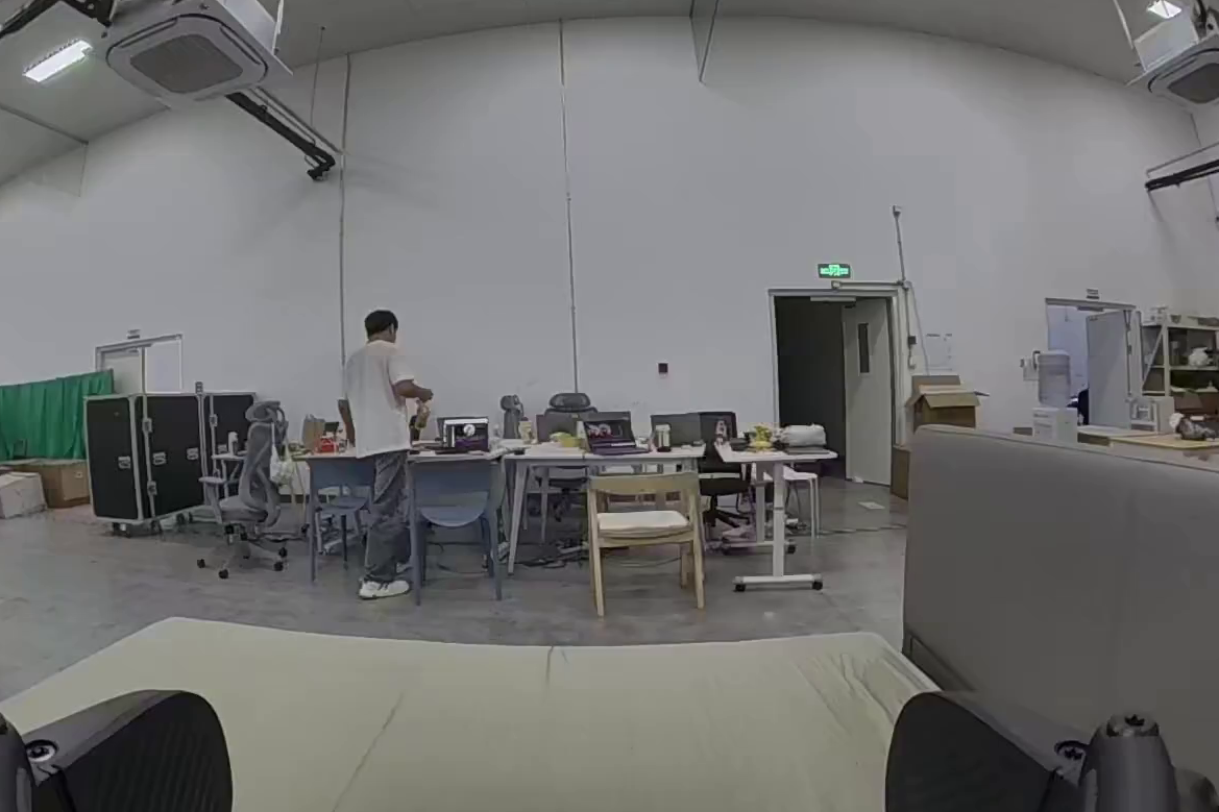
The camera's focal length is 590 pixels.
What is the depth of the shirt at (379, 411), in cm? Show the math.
Actual span ≈ 68.1 cm
Edge pixels: (379, 340), (379, 453)
Span in pixels = 453 - 340 = 113 px
Distance = focal length · actual span / span in pixels = 590 · 68.1 / 113 = 355.6 cm
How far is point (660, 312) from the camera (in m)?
5.903
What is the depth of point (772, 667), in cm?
117.6
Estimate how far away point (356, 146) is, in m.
6.140
